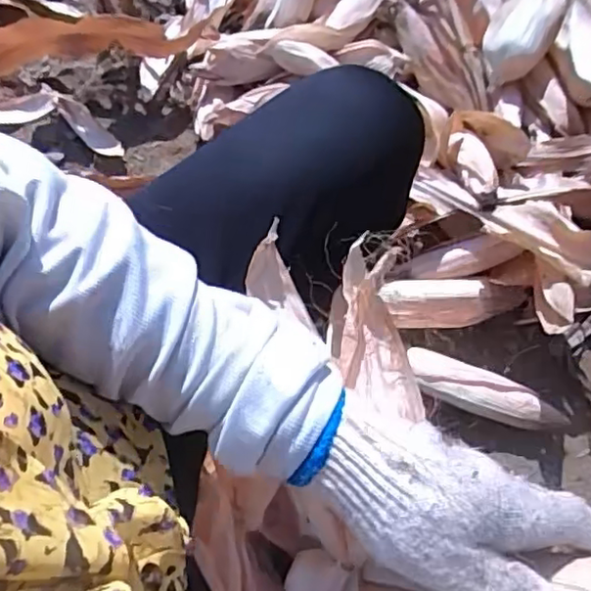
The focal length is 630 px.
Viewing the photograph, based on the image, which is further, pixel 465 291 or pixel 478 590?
pixel 465 291

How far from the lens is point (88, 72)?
3.473 feet

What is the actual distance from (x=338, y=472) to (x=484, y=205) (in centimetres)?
58.9

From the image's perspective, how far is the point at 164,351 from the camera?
308 millimetres

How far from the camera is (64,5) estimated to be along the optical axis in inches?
44.15

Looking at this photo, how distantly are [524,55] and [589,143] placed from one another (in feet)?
0.533

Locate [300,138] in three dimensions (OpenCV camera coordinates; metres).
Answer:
(0.004, -0.113, 0.455)

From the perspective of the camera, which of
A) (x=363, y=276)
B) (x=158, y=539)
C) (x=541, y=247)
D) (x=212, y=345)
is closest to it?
(x=158, y=539)

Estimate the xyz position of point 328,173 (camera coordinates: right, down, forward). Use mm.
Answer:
(23, -86, 447)

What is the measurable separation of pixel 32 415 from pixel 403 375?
24.0 centimetres

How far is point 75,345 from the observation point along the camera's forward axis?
0.312 meters

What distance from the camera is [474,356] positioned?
33.95 inches

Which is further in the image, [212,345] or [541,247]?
[541,247]

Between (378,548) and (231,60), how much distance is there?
82.2 cm

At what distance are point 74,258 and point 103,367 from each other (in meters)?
0.060

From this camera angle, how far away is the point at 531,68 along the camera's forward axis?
931 mm

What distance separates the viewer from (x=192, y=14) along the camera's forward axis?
1.061 m

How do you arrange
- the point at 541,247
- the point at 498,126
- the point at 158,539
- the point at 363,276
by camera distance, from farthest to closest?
the point at 498,126, the point at 541,247, the point at 363,276, the point at 158,539

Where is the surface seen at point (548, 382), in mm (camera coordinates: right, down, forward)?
(330, 113, 828)

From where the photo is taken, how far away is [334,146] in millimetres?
455

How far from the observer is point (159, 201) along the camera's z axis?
446 millimetres

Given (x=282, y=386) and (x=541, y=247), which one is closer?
(x=282, y=386)

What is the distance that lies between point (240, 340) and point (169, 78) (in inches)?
31.70
